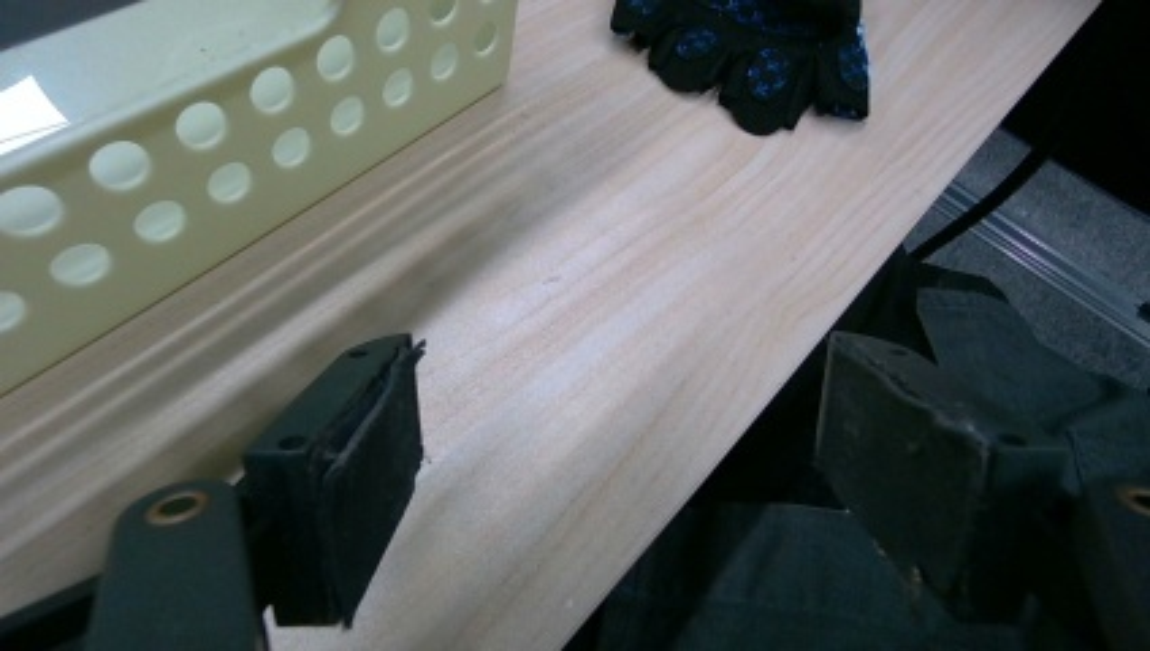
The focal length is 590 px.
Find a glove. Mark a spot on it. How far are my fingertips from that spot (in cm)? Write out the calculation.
Where the fingertips would meet: at (625, 364), depth ≈ 11.4 cm
Glove: at (777, 50), depth ≈ 19.4 cm
Ahead = object depth − fingertip depth = 19.4 − 11.4 = 8.0 cm
Right of the fingertips ≈ 5.7 cm
Down from the fingertips ≈ -9.9 cm
Distance = √(ahead² + right² + down²) = √(8.0² + 5.7² + (-9.9)²) = 13.9 cm
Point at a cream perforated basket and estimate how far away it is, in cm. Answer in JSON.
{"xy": [234, 101], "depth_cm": 10.9}
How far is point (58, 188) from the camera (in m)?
0.095
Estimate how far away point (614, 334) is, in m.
0.144
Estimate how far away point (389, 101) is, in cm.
14.2
